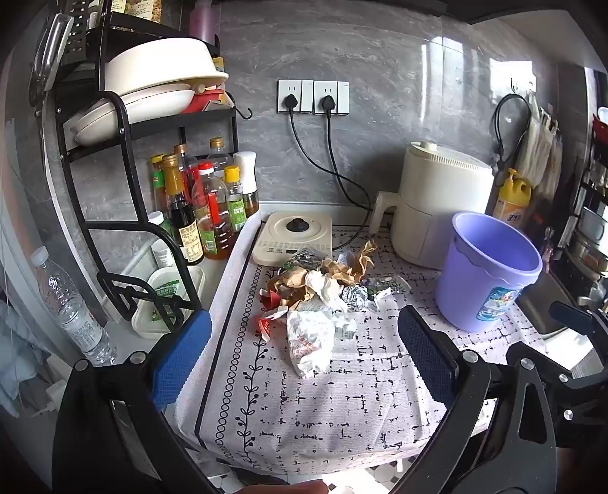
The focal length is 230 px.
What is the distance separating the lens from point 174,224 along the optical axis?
433 mm

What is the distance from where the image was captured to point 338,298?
1.251 feet

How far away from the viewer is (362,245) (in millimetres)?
572

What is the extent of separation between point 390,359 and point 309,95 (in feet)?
1.896

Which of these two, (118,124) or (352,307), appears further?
(352,307)

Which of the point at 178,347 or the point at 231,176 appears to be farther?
the point at 231,176

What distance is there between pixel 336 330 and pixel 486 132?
0.700 m

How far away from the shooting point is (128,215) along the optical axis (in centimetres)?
38.7

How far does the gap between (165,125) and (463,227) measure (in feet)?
1.719

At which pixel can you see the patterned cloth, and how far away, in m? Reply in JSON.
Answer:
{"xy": [342, 410], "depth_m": 0.246}

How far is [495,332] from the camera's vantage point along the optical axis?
0.315 m

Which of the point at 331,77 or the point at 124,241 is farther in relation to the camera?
the point at 331,77

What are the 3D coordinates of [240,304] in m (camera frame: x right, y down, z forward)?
(-0.115, 0.111, 0.408)

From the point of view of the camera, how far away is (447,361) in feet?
0.214

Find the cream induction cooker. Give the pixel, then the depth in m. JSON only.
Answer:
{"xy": [292, 231], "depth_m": 0.566}

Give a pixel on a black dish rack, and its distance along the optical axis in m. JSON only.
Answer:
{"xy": [125, 160], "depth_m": 0.189}

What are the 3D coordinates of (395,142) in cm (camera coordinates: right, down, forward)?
(24.6, -26.9, 54.6)

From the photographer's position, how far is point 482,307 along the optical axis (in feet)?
0.926

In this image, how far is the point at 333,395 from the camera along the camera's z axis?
0.264m

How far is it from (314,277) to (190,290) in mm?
196
